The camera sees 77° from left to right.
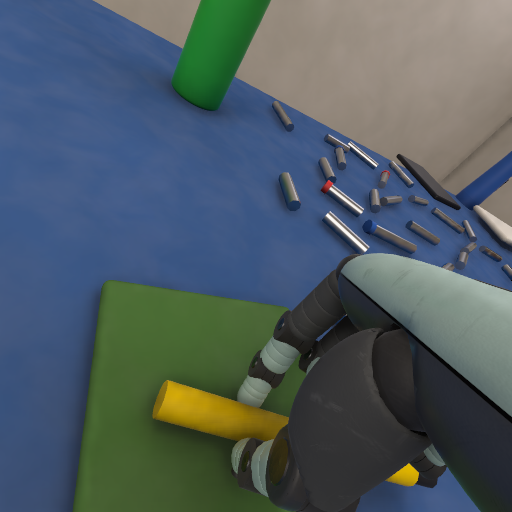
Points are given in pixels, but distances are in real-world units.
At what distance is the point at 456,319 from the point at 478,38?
217.8cm

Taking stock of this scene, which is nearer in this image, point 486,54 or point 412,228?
point 412,228

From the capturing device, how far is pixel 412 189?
0.779m

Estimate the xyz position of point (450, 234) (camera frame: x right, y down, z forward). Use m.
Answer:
(0.414, -0.046, 0.682)

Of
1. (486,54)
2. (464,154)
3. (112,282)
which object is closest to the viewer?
(112,282)

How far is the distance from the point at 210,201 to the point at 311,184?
0.674ft

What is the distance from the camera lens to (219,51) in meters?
0.373

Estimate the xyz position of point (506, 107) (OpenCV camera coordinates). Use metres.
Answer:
(1.556, -0.922, 1.990)

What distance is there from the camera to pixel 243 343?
19.4 cm

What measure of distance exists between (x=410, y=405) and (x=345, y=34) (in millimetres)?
1748

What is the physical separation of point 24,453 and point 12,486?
10 millimetres

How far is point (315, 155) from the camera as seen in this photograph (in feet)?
1.807

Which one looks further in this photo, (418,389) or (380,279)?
(380,279)

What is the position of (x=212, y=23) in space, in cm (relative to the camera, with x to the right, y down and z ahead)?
(-4.8, -25.9, 35.7)

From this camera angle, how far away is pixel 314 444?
78 mm

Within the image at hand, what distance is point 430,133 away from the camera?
199.8 centimetres

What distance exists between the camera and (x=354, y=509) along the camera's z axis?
87mm

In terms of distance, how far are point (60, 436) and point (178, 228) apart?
0.152 metres

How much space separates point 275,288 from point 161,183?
131 mm

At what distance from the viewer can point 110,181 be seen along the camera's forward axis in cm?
24.1

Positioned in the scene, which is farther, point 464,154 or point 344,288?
point 464,154

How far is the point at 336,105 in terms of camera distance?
5.547 ft

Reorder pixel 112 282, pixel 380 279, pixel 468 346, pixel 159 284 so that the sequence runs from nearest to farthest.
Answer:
1. pixel 468 346
2. pixel 380 279
3. pixel 112 282
4. pixel 159 284
